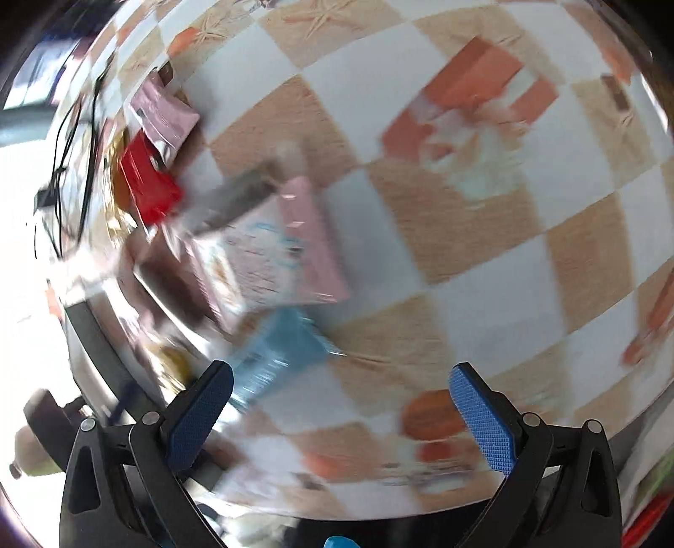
Determine the distance from the blue bar @ 278,354 to the spot at pixel 360,392. (in mm) Number only.
56

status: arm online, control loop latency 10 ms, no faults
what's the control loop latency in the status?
10 ms

Please compare the blue bar @ 278,354 and the spot at pixel 382,288 and say which is nearer to the camera.
spot at pixel 382,288

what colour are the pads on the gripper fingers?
The finger pads are blue.

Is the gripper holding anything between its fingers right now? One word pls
No

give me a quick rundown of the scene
A two-finger gripper is over a table with a checkered, beach-themed covering. Several shiny wrapped packets are bunched up on the left side, with some dark cables near the edge. The right side of the table looks mostly clear.

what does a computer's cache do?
It keeps recently or often used data in fast storage so it can be reached more quickly.

